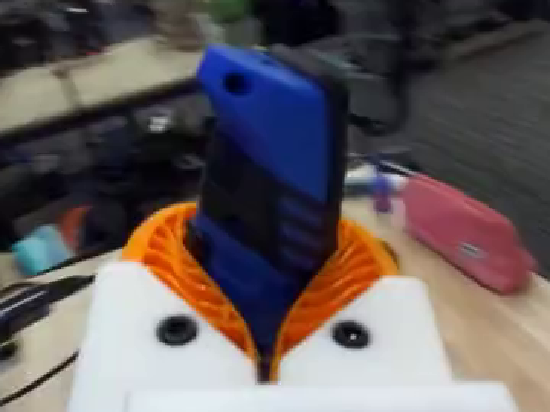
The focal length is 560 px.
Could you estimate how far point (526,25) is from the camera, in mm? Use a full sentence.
In camera coordinates, point (526,25) has a depth of 4818 mm.
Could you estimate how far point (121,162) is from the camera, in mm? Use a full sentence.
In camera coordinates, point (121,162) has a depth of 2625 mm.
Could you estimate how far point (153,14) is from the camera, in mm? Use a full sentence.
In camera coordinates, point (153,14) has a depth of 2332 mm.
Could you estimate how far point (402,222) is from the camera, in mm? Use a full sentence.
In camera coordinates, point (402,222) has a depth of 939 mm.
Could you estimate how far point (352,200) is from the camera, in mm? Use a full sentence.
In camera coordinates, point (352,200) has a depth of 1026 mm.
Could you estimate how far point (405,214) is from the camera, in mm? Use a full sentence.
In camera coordinates, point (405,214) has a depth of 905 mm.
